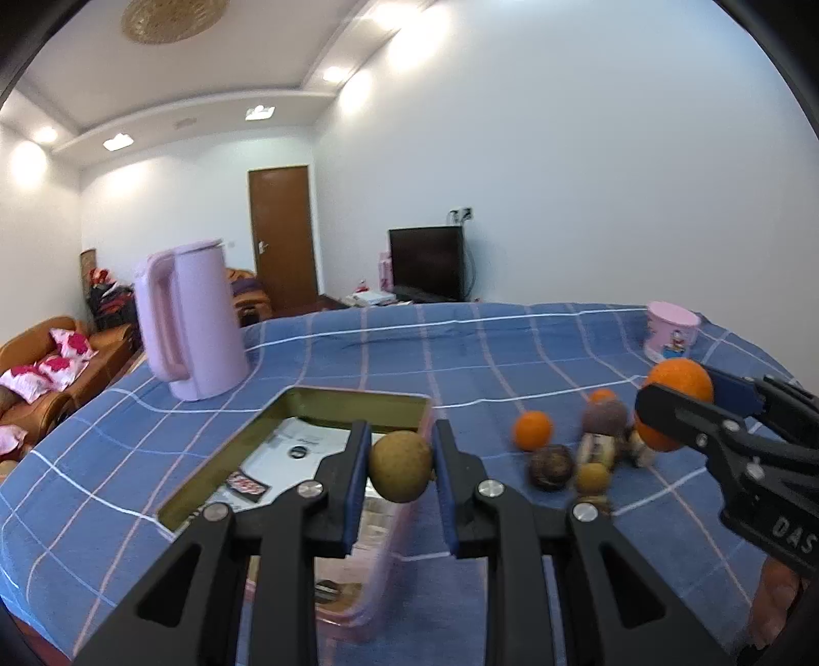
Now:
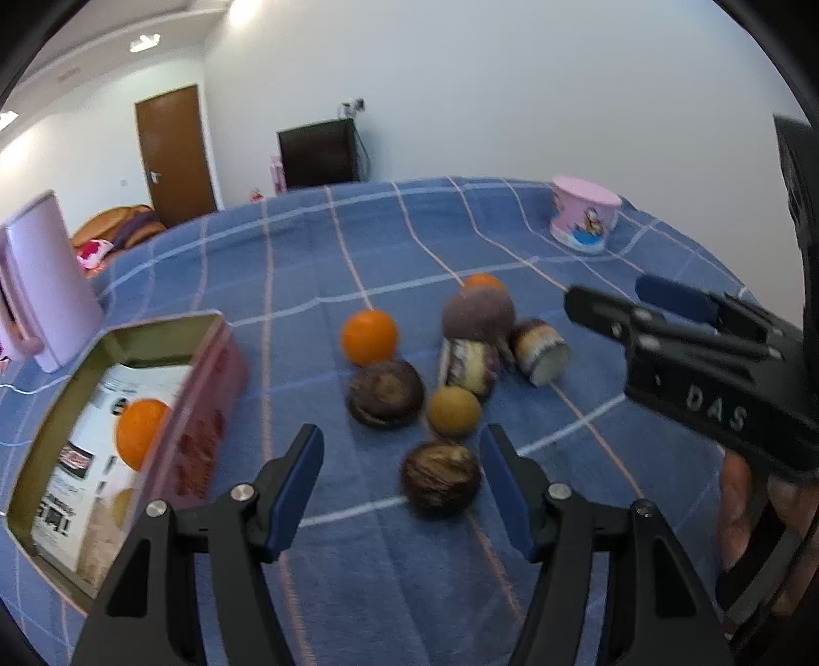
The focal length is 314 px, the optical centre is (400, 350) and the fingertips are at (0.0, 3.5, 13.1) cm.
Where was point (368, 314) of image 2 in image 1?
[530, 413]
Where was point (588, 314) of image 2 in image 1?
[670, 419]
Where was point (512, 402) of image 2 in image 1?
[625, 477]
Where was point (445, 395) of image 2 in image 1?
[591, 467]
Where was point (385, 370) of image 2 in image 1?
[551, 451]
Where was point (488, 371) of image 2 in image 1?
[615, 454]
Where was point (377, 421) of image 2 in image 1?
[550, 483]
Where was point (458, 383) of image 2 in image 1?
[598, 461]
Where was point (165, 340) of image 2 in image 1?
[342, 408]
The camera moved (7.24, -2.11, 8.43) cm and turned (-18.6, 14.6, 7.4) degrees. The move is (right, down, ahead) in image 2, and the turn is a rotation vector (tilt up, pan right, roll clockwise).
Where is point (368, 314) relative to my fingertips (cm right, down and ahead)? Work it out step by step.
Match in image 1: (530, 413)
Lens distortion: too large to triangulate
Depth by eye: about 20.1 cm
Right of the camera = (x - centre x) * depth / focal length = (368 - 400) * 20.1 / 314 = -2.0 cm
Down from the camera = (y - centre y) * depth / focal length = (314 - 350) * 20.1 / 314 = -2.3 cm
Offset = (right, down, depth) - fingertips = (-2.0, -2.3, 20.1) - (0.0, 3.5, 13.1) = (-2.0, -5.8, 7.0) cm
Between the fingers? no
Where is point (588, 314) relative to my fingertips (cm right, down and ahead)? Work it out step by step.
Match in image 1: (670, 419)
Lens distortion: too large to triangulate
Depth by eye: about 12.0 cm
Right of the camera: about 8.3 cm
Down from the camera: about -1.6 cm
Offset = (right, down, depth) - fingertips = (8.3, -1.6, 12.0) - (0.0, 3.5, 13.1) = (8.3, -5.1, -1.1) cm
Between the fingers? no
